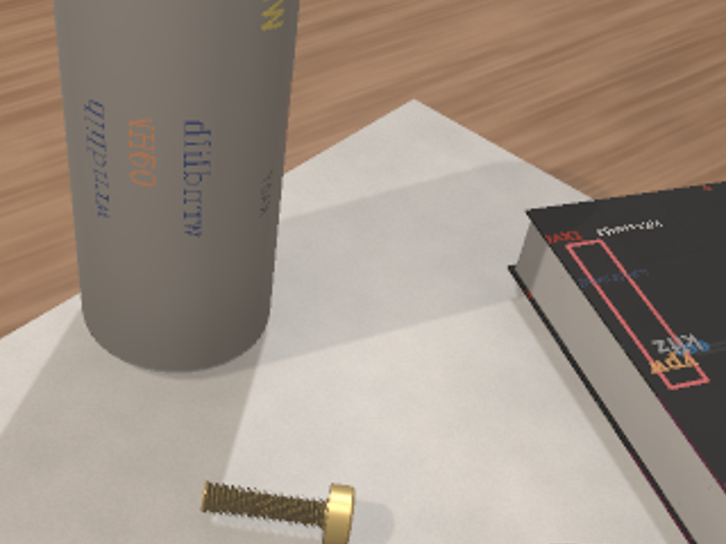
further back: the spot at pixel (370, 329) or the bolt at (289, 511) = the spot at pixel (370, 329)
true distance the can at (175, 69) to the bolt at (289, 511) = 10 centimeters
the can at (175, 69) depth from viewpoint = 21 centimeters
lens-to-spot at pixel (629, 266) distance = 30 centimeters
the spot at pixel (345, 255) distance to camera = 32 centimeters
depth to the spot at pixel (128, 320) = 26 centimeters
